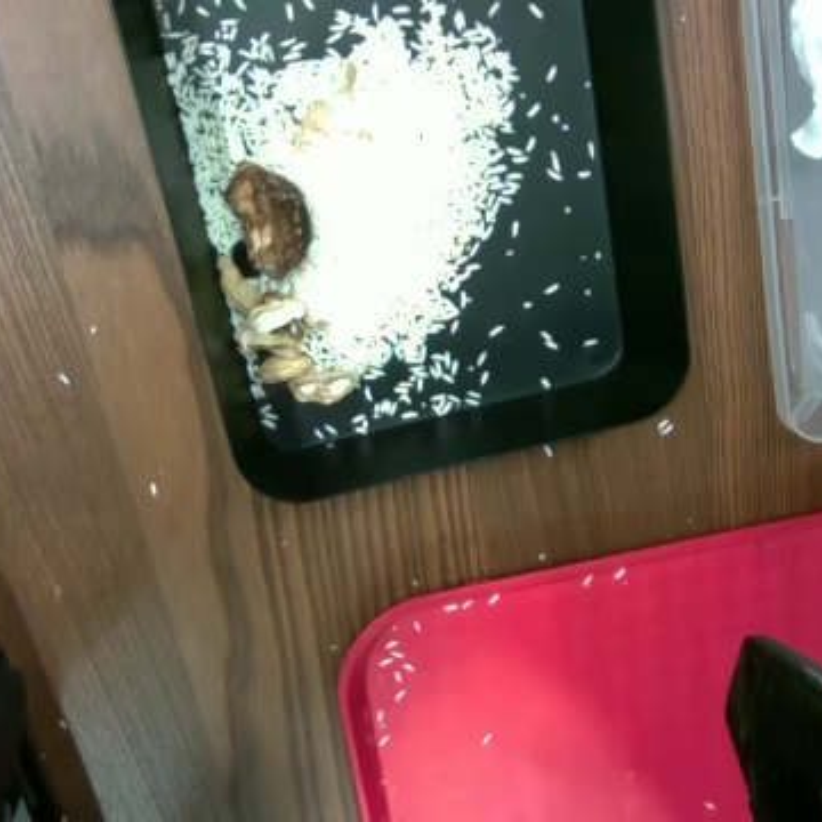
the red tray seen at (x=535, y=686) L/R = right
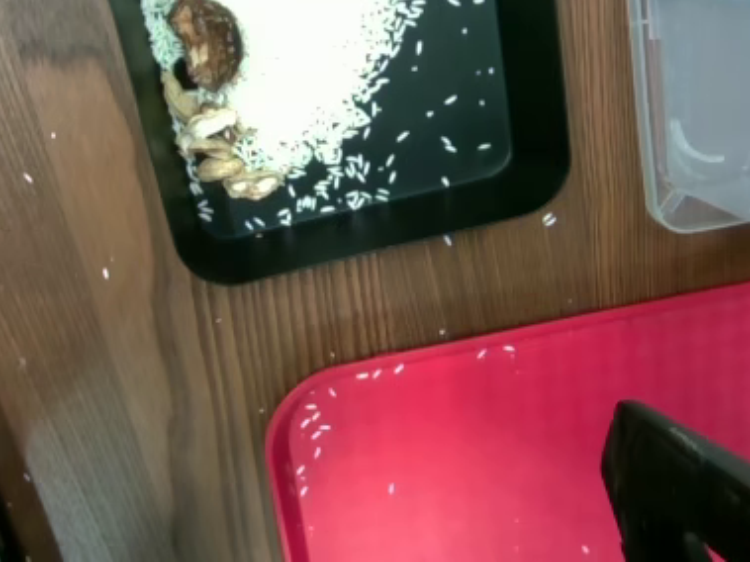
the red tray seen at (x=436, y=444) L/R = right
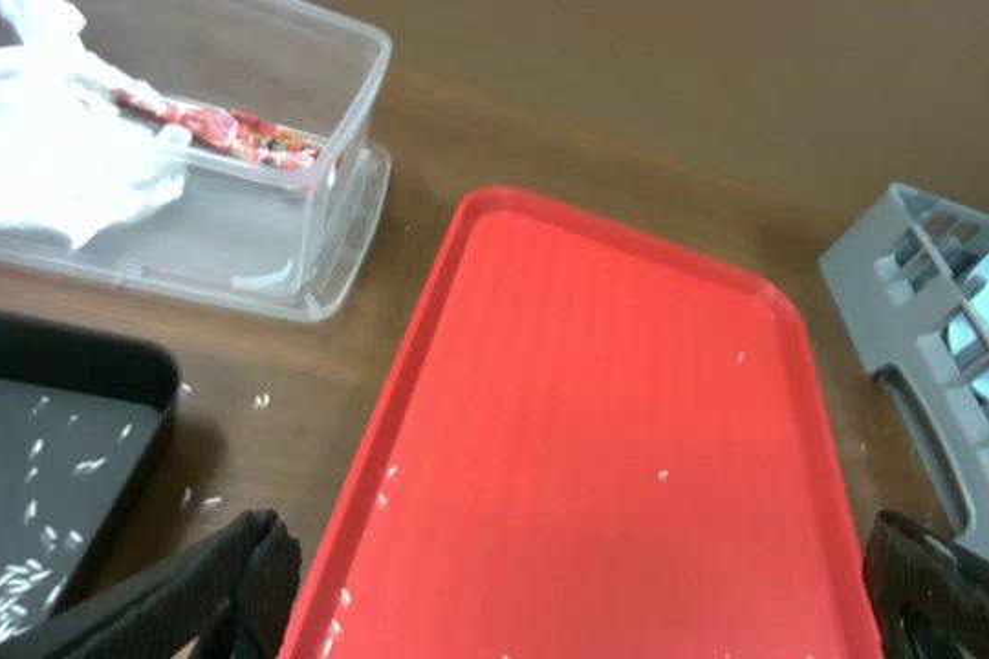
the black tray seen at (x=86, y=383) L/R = left
